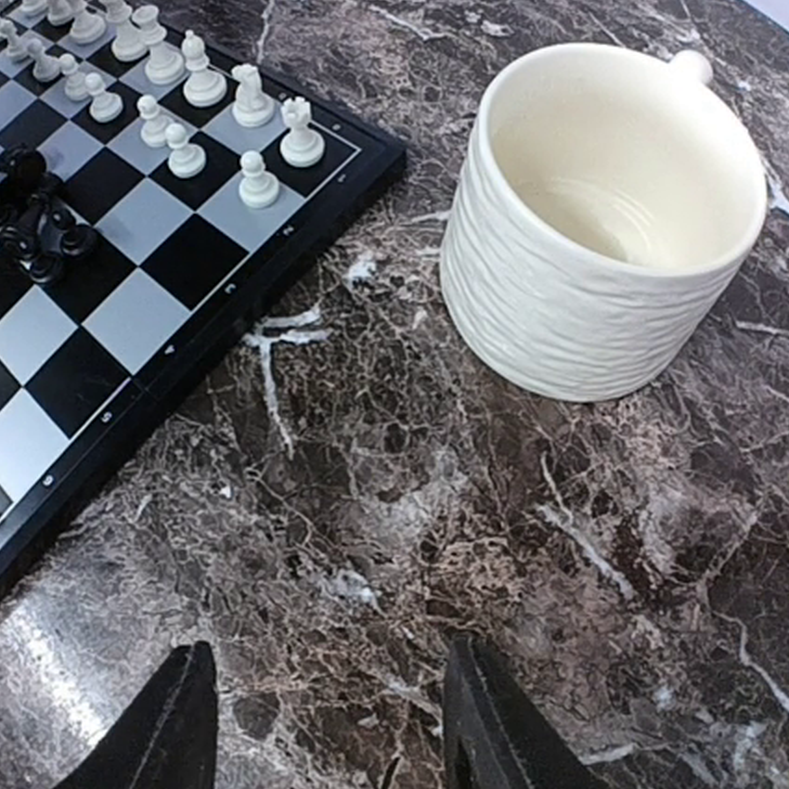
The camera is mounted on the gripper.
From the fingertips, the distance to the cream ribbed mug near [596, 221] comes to 7.4 inches.
